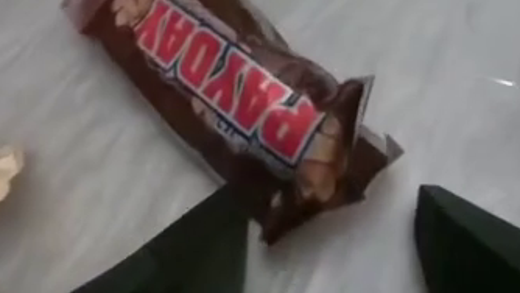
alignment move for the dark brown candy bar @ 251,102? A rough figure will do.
left by 2 centimetres; up by 2 centimetres
